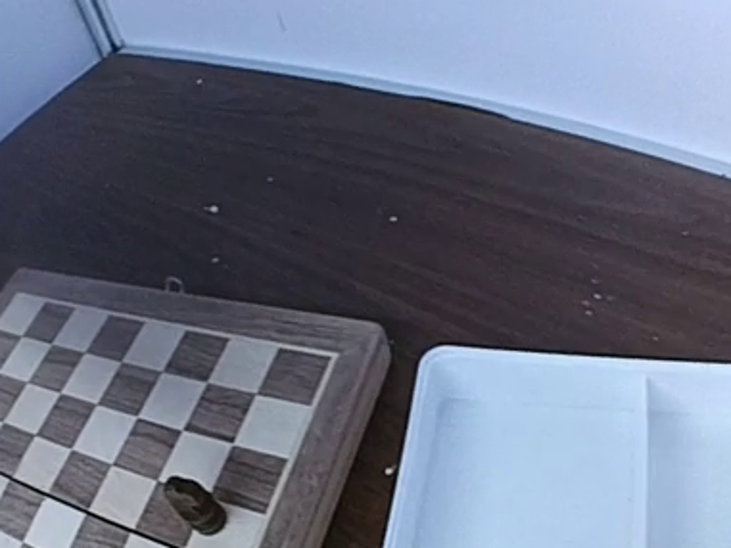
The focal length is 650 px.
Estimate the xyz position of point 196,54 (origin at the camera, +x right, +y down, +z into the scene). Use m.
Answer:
(-0.187, -0.242, 0.677)

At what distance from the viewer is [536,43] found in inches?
18.14

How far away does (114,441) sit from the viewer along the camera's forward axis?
0.319 metres

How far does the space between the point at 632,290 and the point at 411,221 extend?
0.149m

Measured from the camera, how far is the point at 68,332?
1.253ft

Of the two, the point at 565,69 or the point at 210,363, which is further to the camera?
the point at 565,69

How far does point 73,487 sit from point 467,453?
0.203 m

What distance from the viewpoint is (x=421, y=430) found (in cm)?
28.5

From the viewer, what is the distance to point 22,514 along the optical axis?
0.972 feet

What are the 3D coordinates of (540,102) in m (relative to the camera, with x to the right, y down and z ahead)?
(0.138, -0.138, 0.495)

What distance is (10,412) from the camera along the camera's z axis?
345 millimetres

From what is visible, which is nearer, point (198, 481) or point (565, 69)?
point (198, 481)

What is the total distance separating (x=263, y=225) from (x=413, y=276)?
0.121 metres

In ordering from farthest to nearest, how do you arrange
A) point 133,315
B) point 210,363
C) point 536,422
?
1. point 133,315
2. point 210,363
3. point 536,422

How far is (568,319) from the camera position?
1.148 ft

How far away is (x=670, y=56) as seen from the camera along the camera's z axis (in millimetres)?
403

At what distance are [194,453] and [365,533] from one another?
9.2cm

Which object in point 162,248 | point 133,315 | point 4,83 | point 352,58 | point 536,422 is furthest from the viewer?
point 4,83

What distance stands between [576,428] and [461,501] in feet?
0.221

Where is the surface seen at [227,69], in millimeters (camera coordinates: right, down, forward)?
(-141, -207, 632)

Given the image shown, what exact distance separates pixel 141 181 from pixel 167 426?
27.0cm

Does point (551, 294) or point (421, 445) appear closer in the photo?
point (421, 445)

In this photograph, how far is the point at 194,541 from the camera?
0.273 meters
